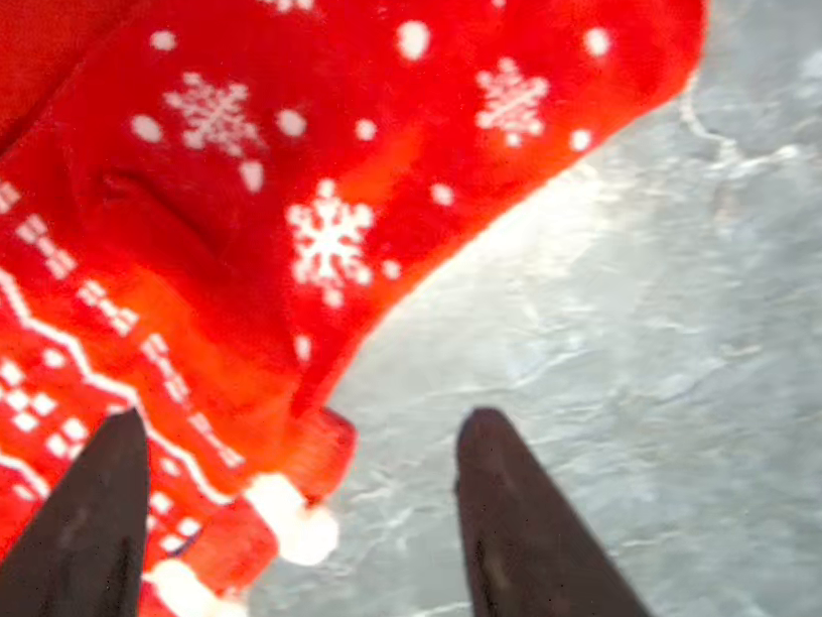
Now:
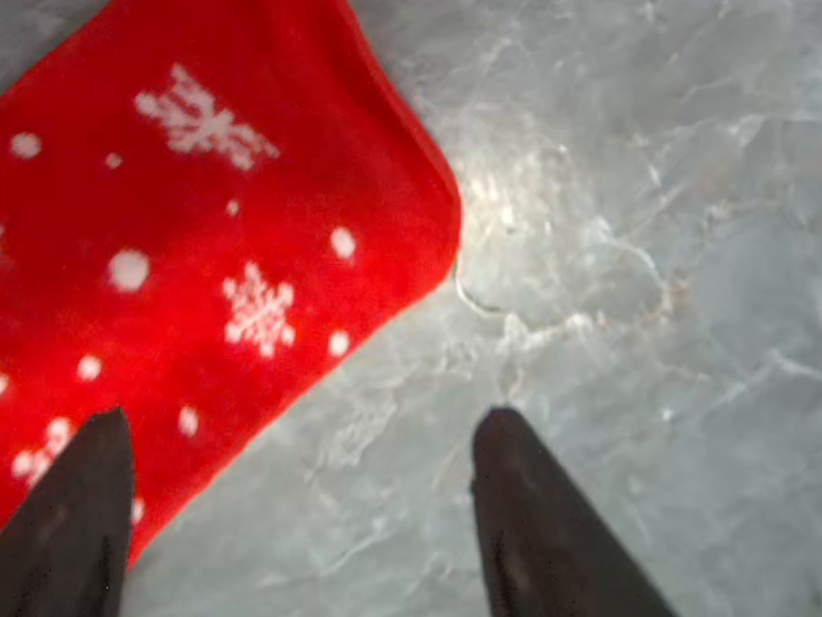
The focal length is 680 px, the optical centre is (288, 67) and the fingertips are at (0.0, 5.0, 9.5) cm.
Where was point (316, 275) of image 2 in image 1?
[568, 72]
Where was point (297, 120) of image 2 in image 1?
out of view
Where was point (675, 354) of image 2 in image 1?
out of view
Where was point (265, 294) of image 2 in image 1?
[518, 86]
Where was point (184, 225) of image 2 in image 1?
[458, 9]
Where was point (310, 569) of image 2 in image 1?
[505, 380]
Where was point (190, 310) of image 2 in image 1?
[449, 94]
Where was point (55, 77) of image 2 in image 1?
out of view
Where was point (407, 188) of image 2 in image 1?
out of view
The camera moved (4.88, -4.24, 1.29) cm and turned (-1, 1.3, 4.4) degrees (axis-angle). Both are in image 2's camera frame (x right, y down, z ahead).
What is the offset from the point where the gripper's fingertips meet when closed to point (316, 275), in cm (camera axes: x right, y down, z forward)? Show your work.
Same point in image 1: (568, 72)
Lens distortion: small
With the camera's turn undone = (568, 72) rotated by (1, -1.3, -4.4) degrees = (549, 39)
Shift in y = 39 − 275 = -236 px
Pixels from centre = 39 − 67 = -28 px
Depth = (focal length × move down − pixels from centre × move ahead) ÷ shift = (680 × (-4.24) − (-28) × 1.29) ÷ (-236) = (-2883.2 − (-36.12)) ÷ (-236) = -2847.08 ÷ (-236) = 12.1 cm
Right of the camera ≈ 0.5 cm
Down from the camera ≈ 3.4 cm
From the fingertips = (right, down, depth) − fingertips = (0.5, 3.4, 12.1) − (0.0, 5.0, 9.5) = (0.5, -1.6, 2.6) cm
Would closing now pinch that exact spot? no
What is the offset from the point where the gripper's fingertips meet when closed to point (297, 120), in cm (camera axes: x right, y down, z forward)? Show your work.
Same point in image 1: out of view, so can't triangulate
Depth by eye ≈ 11.6 cm
Right of the camera = (x − centre x) × depth ÷ focal length = (297 − 288) × 11.6 ÷ 680 = 0.2 cm
Down from the camera = (y − centre y) × depth ÷ focal length = (120 − 67) × 11.6 ÷ 680 = 0.9 cm
From the fingertips = (right, down, depth) − fingertips = (0.2, 0.9, 11.6) − (0.0, 5.0, 9.5) = (0.2, -4.1, 2.1) cm
Would closing now pinch that exact spot? no
